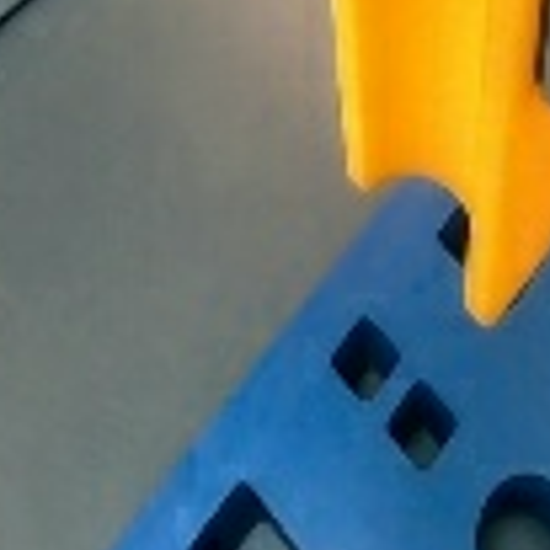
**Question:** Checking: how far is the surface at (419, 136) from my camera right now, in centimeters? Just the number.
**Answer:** 17.8

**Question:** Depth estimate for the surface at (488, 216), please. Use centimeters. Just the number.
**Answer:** 15.3

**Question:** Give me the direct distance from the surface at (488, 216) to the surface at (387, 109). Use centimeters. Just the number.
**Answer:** 3.1

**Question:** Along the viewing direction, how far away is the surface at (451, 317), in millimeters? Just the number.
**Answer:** 359

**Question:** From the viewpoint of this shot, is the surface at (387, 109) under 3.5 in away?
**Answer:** No

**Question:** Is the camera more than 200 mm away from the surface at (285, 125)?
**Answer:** Yes

